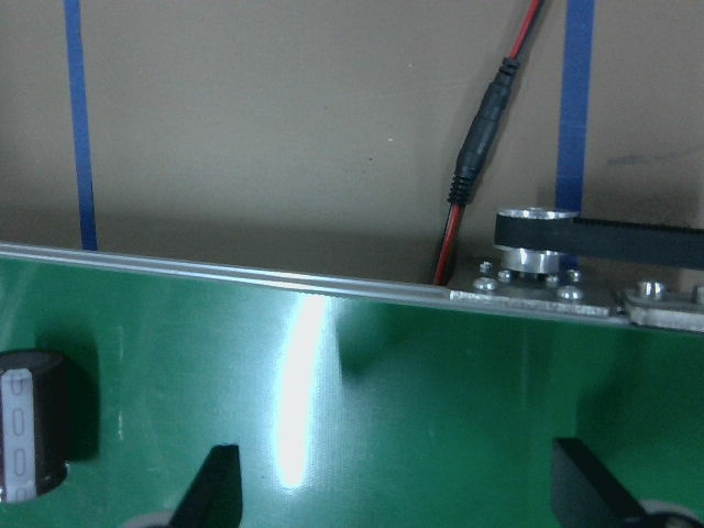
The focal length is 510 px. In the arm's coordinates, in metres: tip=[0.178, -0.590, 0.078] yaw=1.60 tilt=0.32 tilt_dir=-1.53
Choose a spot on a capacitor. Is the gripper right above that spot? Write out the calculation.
Capacitor: at (33, 385)
Spot straight below the gripper: (400, 437)
Error right in the picture ≈ -0.138 m
Error up in the picture ≈ 0.012 m
Picture right, in the arm's axes = (cos(yaw), sin(yaw)) = (cos(1.60), sin(1.60)) = (-0.029, 1.000)
Picture up, in the arm's axes = (-sin(yaw), cos(yaw)) = (-1.000, -0.029)
Move = error right × picture right + error up × picture up = -0.138 × (-0.029, 1.000) + 0.012 × (-1.000, -0.029) = (-0.008, -0.138) m
Target = tip + move = (0.178, -0.590) + (-0.008, -0.138) = (0.170, -0.728) m
Length of the move = √((-0.008)² + (-0.138)²) = 0.138 m
Lined up (within 0.02 m)? 0.138 ≥ 0.02, so no
